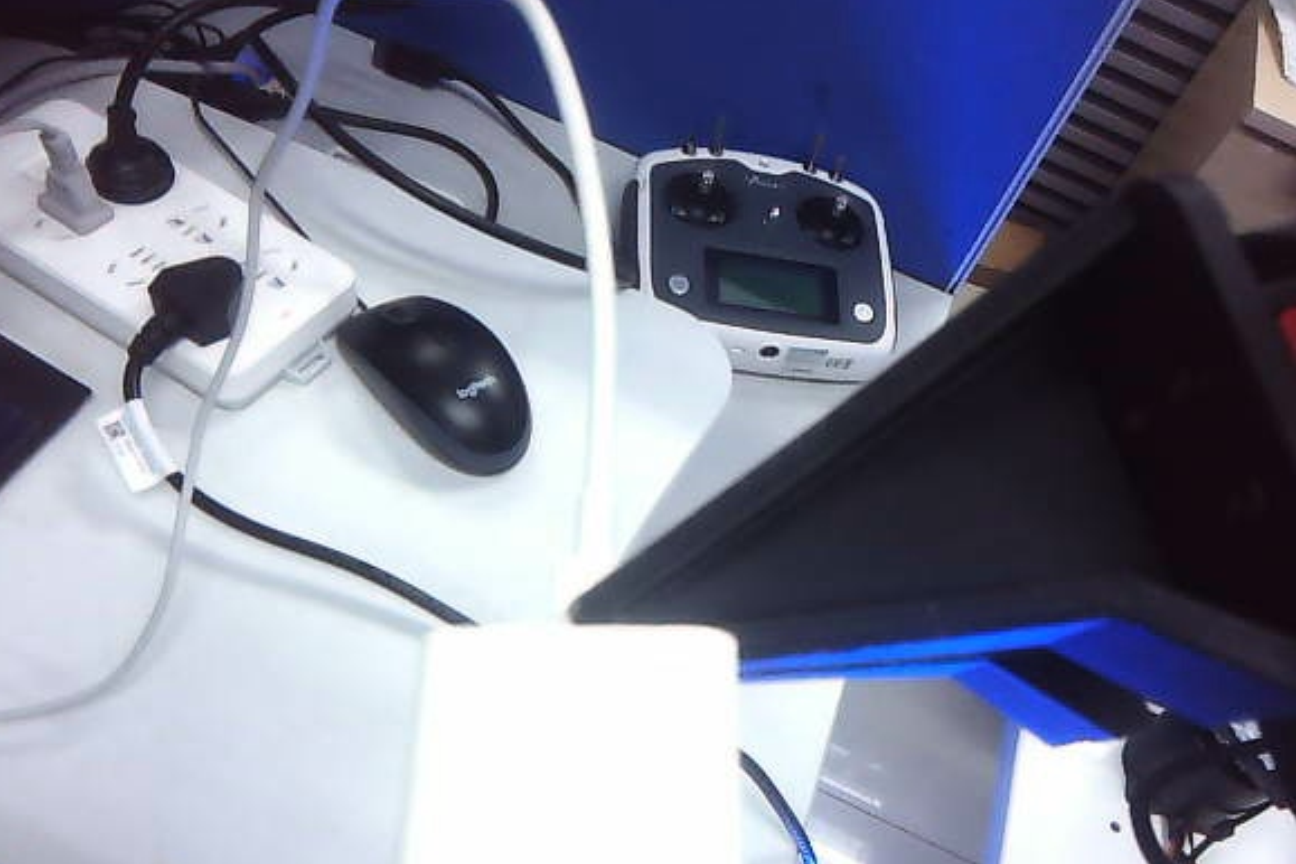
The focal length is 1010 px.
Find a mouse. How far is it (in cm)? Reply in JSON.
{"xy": [433, 381], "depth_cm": 46.1}
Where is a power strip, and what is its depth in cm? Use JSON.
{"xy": [151, 249], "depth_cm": 47.3}
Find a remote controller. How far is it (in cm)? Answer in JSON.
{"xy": [764, 258], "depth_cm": 63.5}
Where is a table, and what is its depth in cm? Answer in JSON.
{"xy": [72, 583], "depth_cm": 40.4}
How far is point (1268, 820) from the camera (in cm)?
53.3
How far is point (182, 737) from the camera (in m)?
0.383
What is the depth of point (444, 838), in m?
0.082
